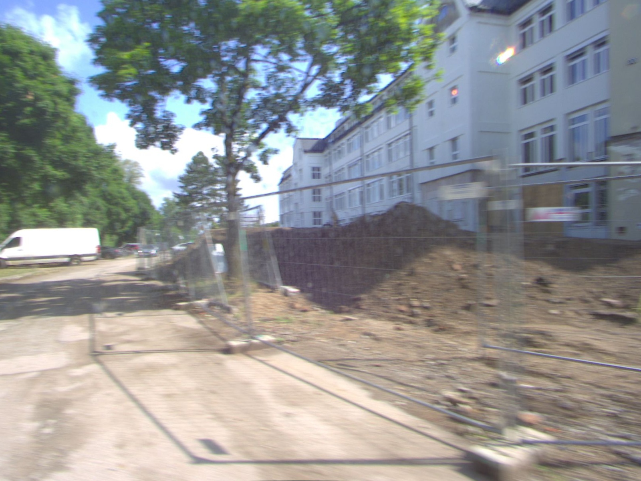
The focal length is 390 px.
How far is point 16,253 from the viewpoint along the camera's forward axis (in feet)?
82.9

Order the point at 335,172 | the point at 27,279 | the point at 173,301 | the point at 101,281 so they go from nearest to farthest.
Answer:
1. the point at 173,301
2. the point at 101,281
3. the point at 27,279
4. the point at 335,172

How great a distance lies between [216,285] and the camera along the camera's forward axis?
985 cm

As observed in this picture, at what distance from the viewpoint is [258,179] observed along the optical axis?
47.3 ft

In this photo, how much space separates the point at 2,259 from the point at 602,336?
104 feet

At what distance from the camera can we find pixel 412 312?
724 centimetres

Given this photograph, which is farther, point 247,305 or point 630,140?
point 630,140

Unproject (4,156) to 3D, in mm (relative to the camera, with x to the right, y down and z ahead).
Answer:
(-11922, -3069, 14198)

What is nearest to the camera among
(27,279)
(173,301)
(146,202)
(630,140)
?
(173,301)

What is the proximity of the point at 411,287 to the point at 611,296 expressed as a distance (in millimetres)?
4032

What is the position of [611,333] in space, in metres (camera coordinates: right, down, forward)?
(4.29, 1.32, 6.06)

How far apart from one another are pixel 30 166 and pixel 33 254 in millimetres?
12329

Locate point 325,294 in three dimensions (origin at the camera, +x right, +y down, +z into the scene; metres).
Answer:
(0.09, 1.15, 8.64)

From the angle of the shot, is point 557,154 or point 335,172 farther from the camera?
point 335,172

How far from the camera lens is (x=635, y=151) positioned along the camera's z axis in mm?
17677

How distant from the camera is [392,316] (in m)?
6.89

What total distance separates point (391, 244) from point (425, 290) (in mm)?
1677

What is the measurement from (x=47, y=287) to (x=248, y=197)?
468 inches

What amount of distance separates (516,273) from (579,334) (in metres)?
2.71

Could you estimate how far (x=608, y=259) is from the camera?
29.9ft

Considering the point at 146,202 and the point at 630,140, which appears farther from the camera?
the point at 146,202

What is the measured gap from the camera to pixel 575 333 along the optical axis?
5973 millimetres

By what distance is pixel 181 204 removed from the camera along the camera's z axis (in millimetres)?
66610
